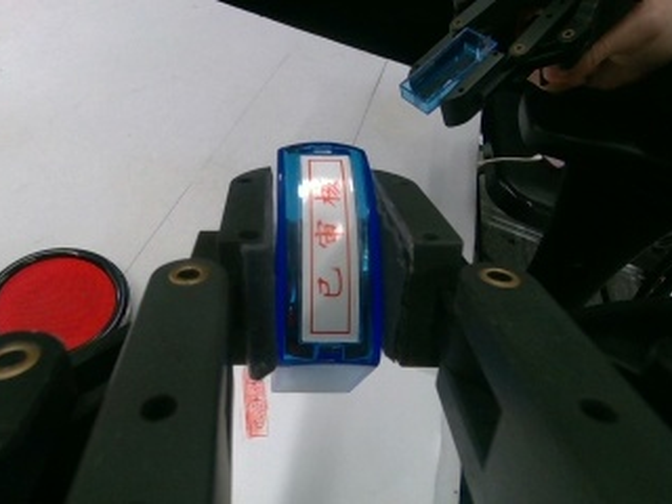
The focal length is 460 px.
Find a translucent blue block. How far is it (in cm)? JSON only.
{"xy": [444, 70], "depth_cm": 25.0}
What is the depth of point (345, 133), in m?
0.381
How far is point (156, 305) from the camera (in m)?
0.070
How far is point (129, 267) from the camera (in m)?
0.257
